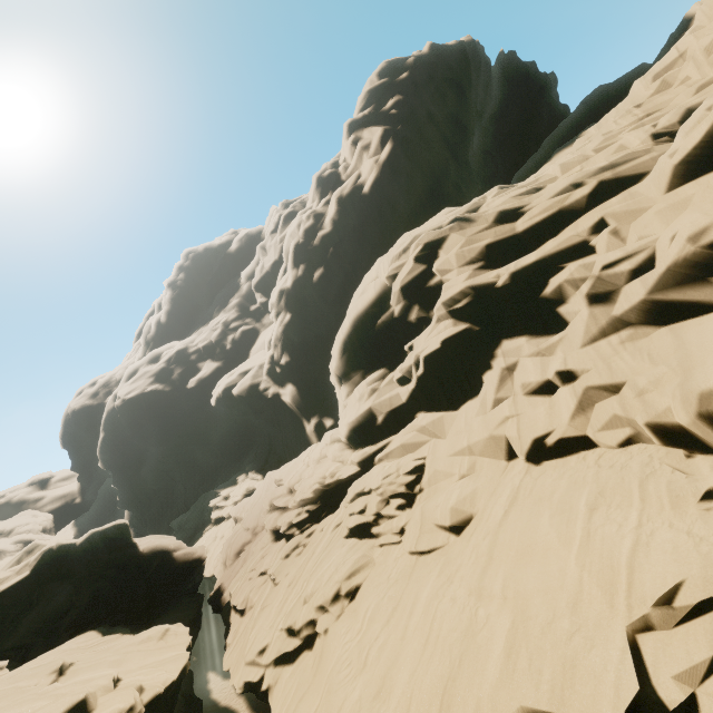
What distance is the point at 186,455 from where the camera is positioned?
56719 mm

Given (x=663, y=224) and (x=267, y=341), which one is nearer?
(x=663, y=224)

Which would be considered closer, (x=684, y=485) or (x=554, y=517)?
(x=684, y=485)

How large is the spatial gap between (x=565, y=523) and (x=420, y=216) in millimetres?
33157

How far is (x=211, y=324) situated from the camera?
6812cm

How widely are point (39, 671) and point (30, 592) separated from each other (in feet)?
30.3

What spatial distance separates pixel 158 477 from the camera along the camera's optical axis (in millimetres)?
60750

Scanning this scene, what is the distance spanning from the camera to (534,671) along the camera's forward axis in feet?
18.9

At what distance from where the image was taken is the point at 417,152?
115 ft

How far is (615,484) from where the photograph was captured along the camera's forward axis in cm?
798

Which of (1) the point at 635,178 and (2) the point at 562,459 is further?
(1) the point at 635,178

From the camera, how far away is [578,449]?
10.4 metres

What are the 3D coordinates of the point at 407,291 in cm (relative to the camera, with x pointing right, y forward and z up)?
(271, 1906, 348)

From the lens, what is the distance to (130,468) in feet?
214

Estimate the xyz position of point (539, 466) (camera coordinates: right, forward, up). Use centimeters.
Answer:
(572, 1113, -343)

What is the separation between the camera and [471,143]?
43.8 m

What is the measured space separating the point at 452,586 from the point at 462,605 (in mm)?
824

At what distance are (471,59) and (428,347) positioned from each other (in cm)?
4384

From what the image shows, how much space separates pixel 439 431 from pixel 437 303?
5.80 meters

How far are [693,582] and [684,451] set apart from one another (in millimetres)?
3954

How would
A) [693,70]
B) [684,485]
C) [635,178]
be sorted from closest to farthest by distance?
[684,485] → [635,178] → [693,70]

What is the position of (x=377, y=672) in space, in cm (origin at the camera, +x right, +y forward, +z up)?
(51, 884, -784)

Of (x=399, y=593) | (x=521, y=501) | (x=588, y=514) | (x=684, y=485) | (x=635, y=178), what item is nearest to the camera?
(x=684, y=485)
